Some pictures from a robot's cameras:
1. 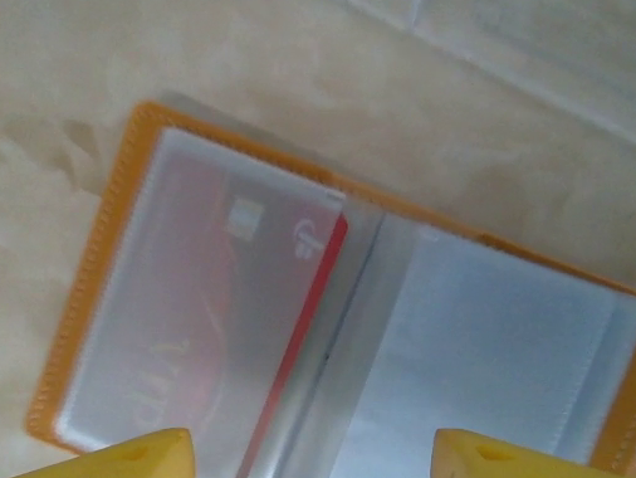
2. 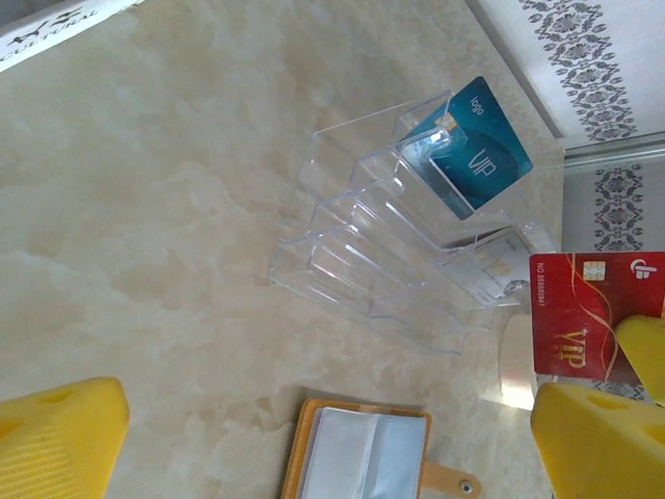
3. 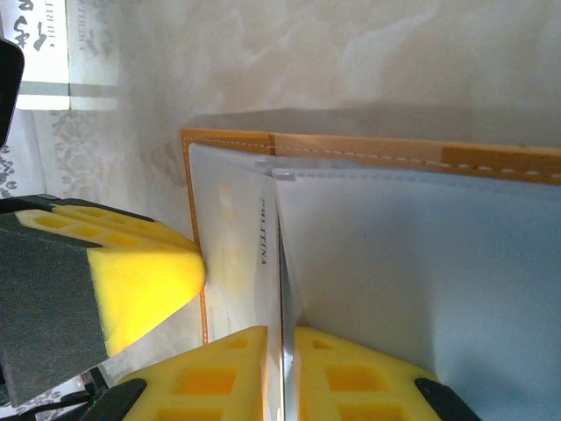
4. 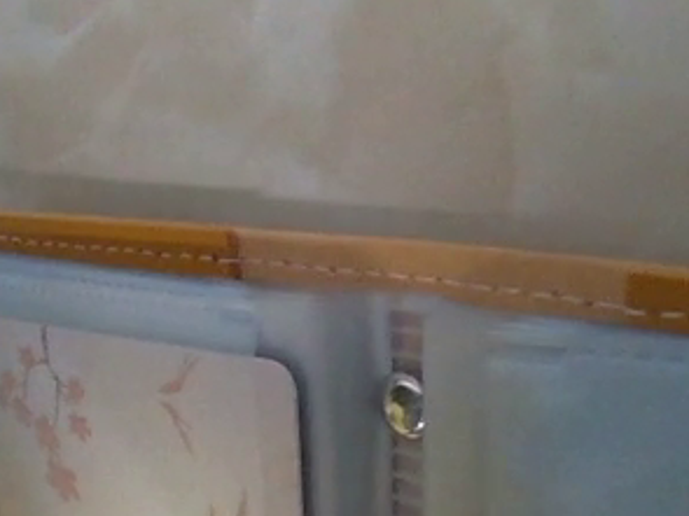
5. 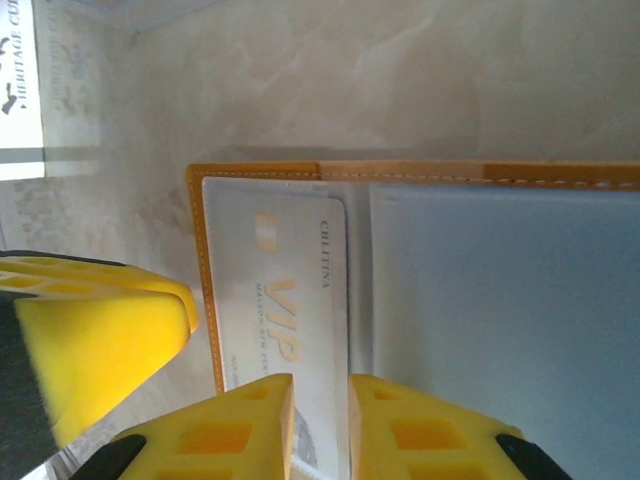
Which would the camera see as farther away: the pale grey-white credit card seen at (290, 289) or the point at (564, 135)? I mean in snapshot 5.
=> pale grey-white credit card seen at (290, 289)
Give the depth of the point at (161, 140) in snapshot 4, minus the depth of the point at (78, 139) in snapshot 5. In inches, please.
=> -5.3
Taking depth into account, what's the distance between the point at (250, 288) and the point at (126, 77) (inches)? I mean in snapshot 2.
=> 4.7
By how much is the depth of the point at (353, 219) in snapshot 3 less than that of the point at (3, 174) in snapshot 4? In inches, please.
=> 2.3
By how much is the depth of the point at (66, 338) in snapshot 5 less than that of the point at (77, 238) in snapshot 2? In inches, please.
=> 3.1
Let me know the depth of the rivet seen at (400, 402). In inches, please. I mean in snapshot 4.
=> 3.5
